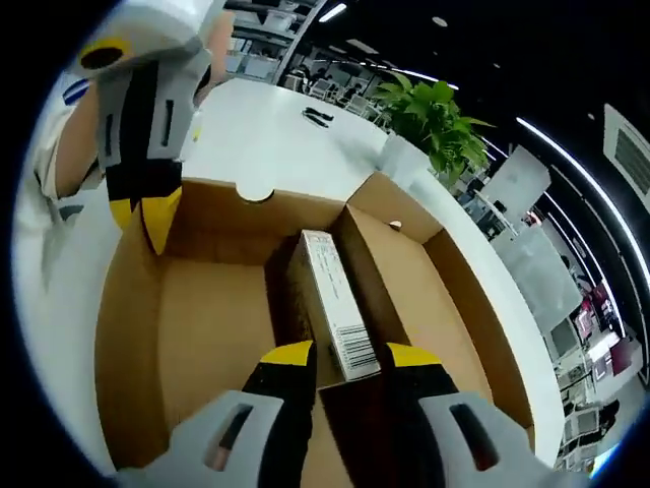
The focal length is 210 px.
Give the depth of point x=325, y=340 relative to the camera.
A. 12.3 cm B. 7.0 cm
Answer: A.
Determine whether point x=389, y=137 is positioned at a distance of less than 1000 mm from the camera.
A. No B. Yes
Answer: B.
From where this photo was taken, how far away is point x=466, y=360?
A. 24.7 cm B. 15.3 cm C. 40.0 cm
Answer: B.
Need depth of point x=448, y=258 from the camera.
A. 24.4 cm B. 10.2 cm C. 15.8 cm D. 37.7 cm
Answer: A.
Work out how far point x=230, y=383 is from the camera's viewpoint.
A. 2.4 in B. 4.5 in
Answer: B.
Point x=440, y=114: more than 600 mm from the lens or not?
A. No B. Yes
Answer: A.
